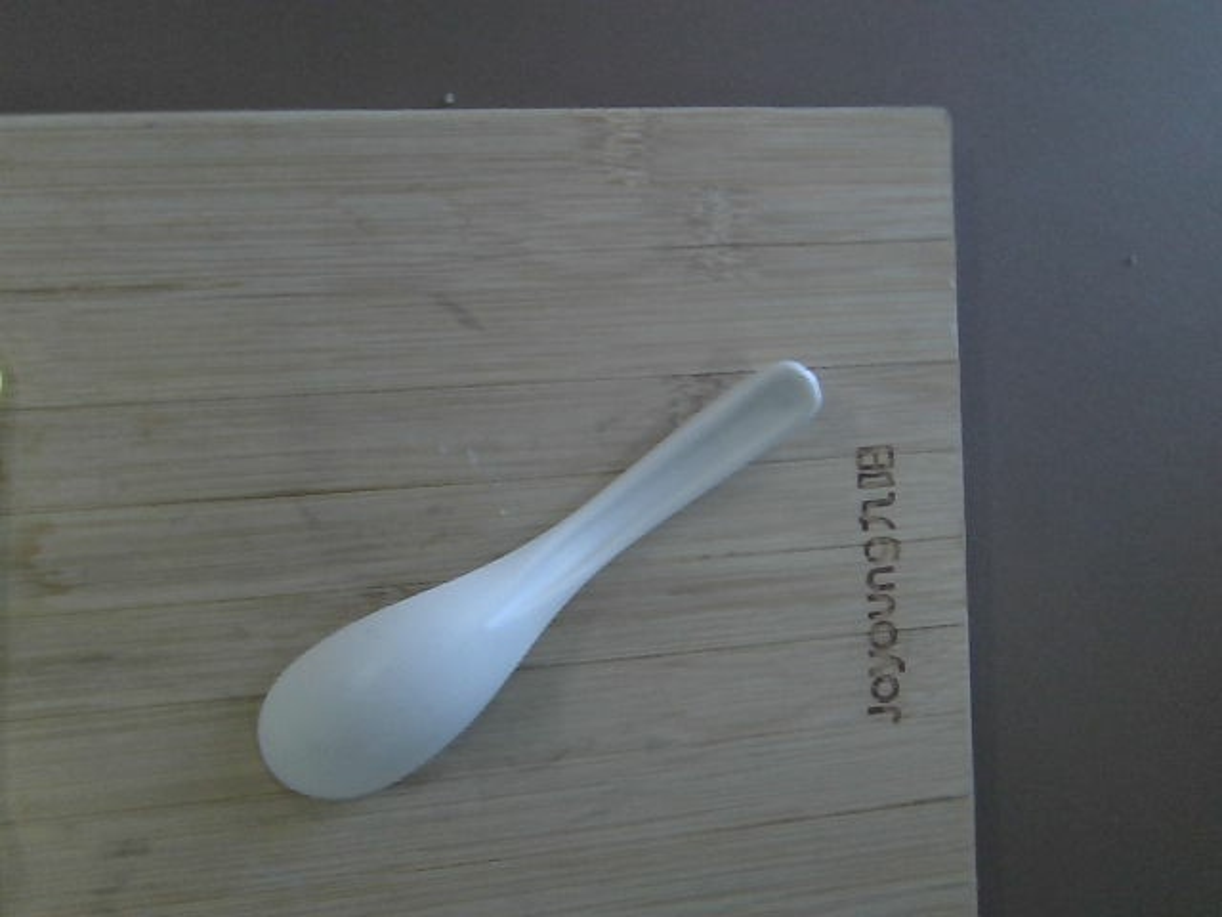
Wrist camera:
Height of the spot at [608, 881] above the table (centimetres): 1.7
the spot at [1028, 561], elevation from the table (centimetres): 0.0
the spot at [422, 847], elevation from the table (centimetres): 1.6
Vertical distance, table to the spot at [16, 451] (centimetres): 1.6
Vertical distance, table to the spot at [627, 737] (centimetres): 1.7
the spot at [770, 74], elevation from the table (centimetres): 0.0
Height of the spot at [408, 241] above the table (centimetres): 1.7
